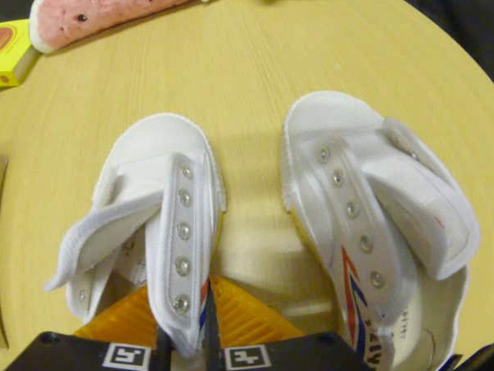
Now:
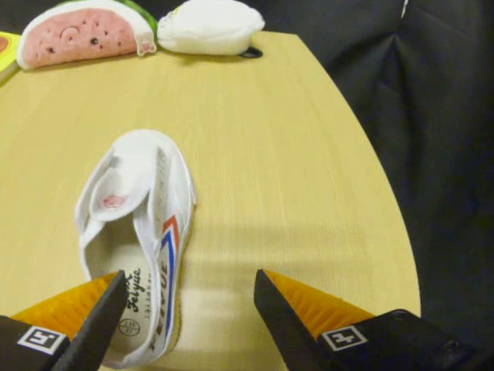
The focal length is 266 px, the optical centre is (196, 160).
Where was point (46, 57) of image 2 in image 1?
[76, 28]
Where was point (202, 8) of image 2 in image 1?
out of view
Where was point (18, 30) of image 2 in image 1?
[21, 14]
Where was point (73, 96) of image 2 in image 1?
[144, 64]
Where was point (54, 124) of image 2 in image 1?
[141, 107]
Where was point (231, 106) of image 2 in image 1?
[368, 51]
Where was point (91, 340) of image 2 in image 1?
on the gripper
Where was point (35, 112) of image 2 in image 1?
[96, 98]
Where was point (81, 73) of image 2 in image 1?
[133, 37]
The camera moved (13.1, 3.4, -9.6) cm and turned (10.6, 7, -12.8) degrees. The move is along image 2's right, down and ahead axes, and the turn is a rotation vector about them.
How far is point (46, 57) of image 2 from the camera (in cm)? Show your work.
Match in image 1: (76, 28)
Lens distortion: too large to triangulate
Depth by eye ≈ 43.0 cm
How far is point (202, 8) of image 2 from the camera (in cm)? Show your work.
Match in image 1: out of view, so can't triangulate
Depth by eye ≈ 39.1 cm
